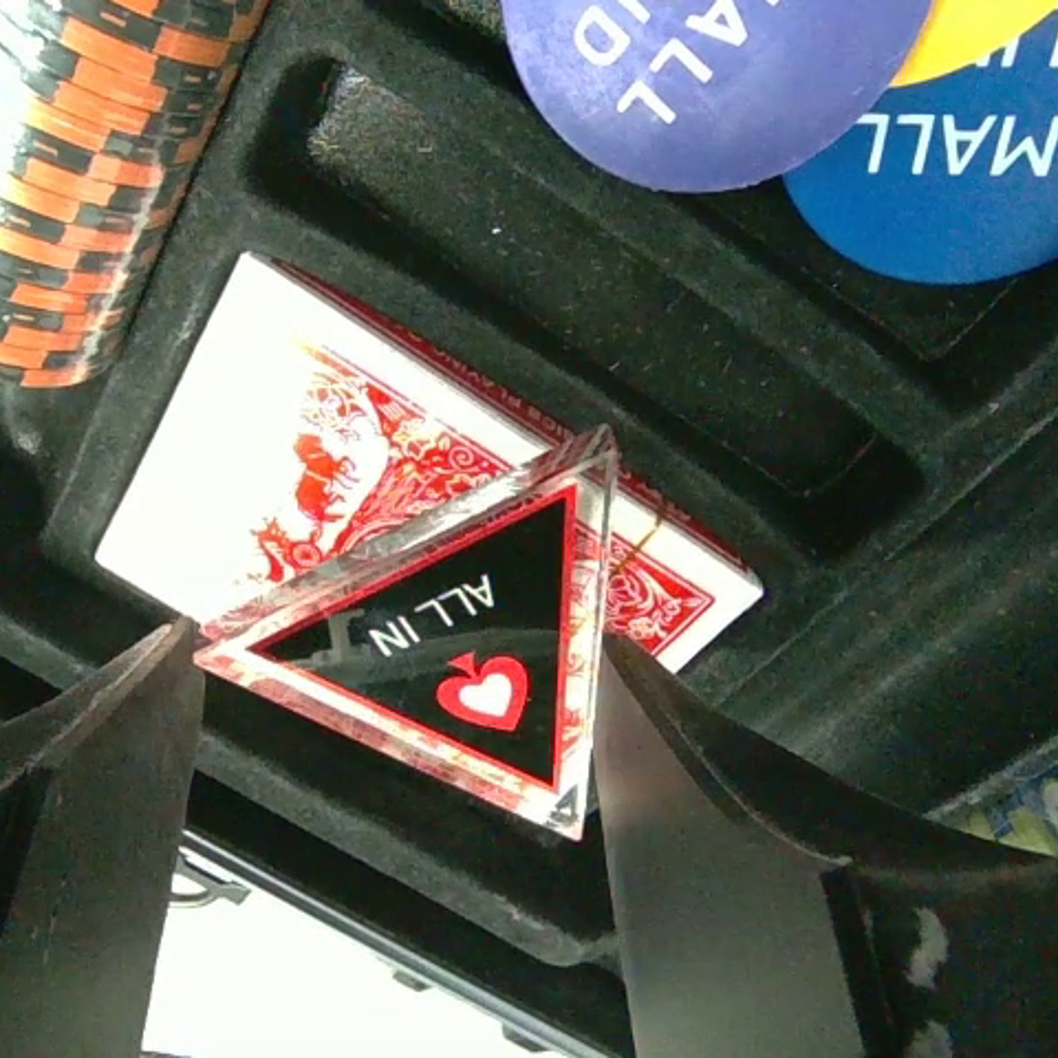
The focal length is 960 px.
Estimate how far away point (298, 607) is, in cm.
14.1
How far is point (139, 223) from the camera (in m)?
0.12
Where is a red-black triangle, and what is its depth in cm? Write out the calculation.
Pixel: (446, 633)
Edge pixels: (309, 618), (567, 637)
Size in pixels = sqrt((567 - 309)^2 + (637 - 618)^2) = 259 px
Physical size ≈ 3.8 cm
Depth = focal length * physical size / size in pixels = 960 * 3.8 / 259 = 14.1 cm
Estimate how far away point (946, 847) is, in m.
0.07
